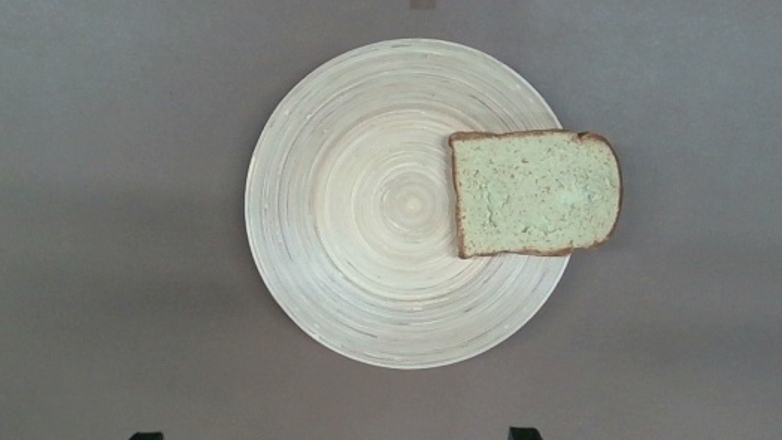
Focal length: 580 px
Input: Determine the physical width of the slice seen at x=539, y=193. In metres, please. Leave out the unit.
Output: 0.139
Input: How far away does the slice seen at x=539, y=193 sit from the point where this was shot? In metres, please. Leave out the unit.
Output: 0.505
